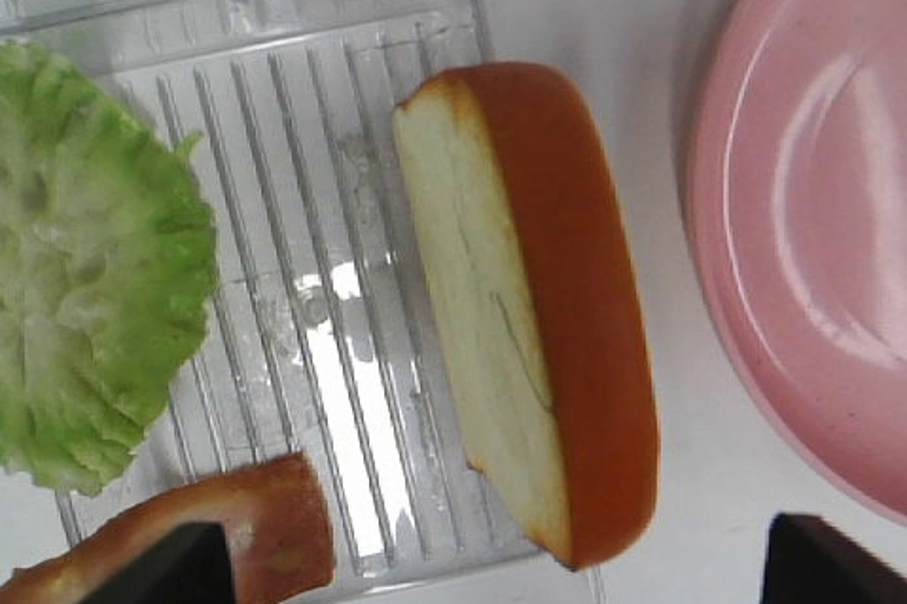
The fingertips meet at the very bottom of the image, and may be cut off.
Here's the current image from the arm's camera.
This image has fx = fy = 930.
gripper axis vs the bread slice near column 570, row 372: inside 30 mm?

Yep.

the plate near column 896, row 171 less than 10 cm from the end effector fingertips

Nope.

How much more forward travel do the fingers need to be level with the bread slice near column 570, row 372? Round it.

4 cm.

